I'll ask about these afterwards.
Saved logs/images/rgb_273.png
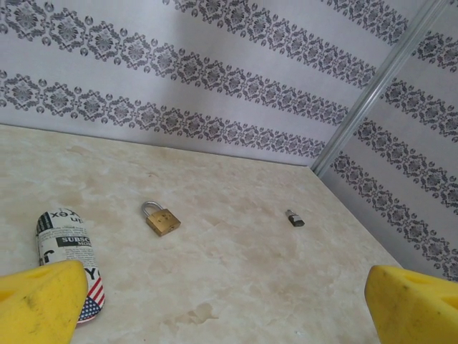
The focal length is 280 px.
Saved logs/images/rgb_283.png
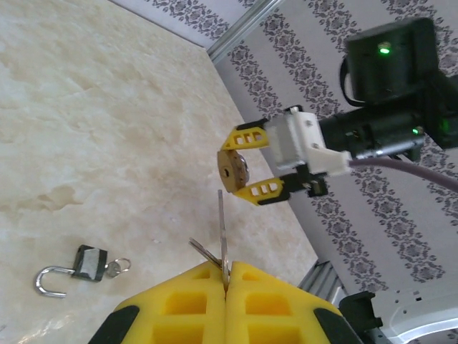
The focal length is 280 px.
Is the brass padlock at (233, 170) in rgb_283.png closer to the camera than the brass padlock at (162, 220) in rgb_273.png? Yes
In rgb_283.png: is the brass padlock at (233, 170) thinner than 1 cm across No
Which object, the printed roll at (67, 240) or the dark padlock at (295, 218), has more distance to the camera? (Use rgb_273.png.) The dark padlock
